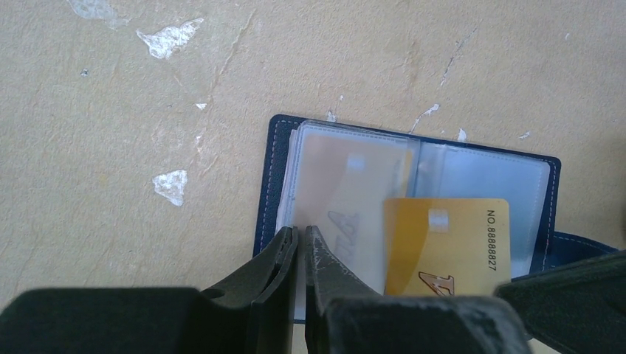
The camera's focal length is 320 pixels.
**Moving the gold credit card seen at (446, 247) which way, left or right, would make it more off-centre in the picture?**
Right.

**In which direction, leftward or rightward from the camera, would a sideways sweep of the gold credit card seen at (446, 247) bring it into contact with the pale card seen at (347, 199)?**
Leftward.

